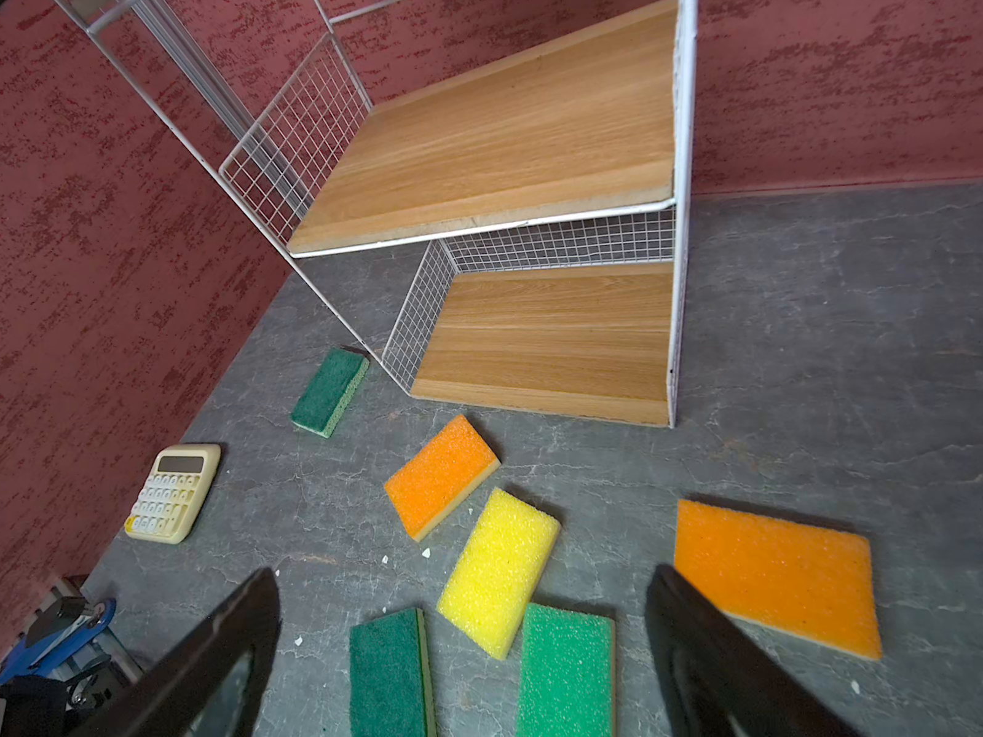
**How far ahead along the tool axis is the dark green rectangular foam sponge at pixel column 391, row 702 from the TCP (centimeters)?**
12.5

**How far ahead along the tool axis is the orange sponge at pixel column 784, row 574 from the TCP (centimeters)?**
13.1

**How far ahead along the tool axis is the yellow sponge at pixel column 501, row 561 from the TCP (centimeters)?**
18.9

